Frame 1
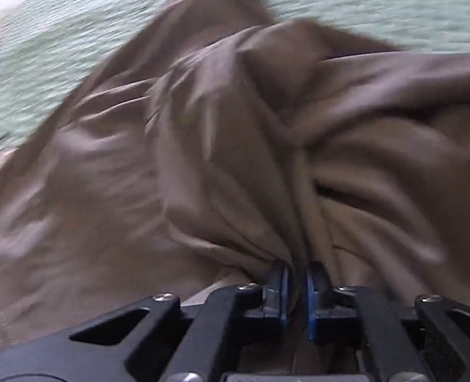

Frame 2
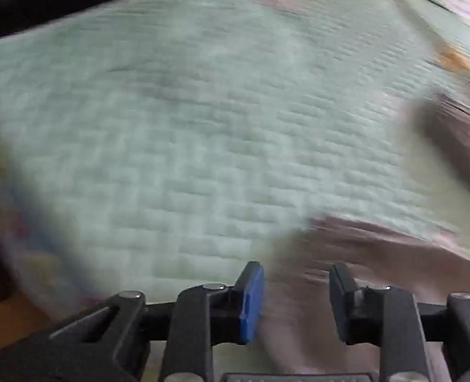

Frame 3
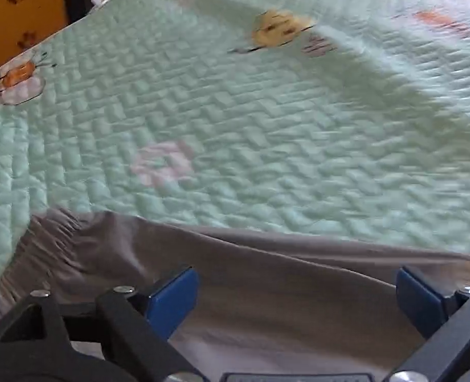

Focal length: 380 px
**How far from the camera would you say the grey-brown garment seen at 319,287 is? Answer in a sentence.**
In this image, the depth of the grey-brown garment seen at 319,287 is roughly 0.185 meters.

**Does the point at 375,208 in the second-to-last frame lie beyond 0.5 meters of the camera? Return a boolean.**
False

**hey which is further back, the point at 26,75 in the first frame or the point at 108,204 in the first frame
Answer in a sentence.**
Of the pair the point at 26,75 in the first frame and the point at 108,204 in the first frame, the one farther out is the point at 26,75 in the first frame.

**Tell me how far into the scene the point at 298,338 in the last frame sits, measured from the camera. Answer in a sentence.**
The camera is separated from the point at 298,338 in the last frame by 0.172 meters.

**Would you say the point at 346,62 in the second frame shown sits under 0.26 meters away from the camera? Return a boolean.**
False

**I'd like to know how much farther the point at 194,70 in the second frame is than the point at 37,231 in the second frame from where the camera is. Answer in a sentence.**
Behind the point at 37,231 in the second frame, at a greater camera distance, sits the point at 194,70 in the second frame, by 0.112 meters.

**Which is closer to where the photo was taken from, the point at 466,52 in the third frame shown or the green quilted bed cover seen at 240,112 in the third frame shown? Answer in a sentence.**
Comparing the point at 466,52 in the third frame shown and the green quilted bed cover seen at 240,112 in the third frame shown, the smaller distance from the camera belongs to the green quilted bed cover seen at 240,112 in the third frame shown.

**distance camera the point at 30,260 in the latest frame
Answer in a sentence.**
The distance between the camera and the point at 30,260 in the latest frame comes out to 0.181 meters.

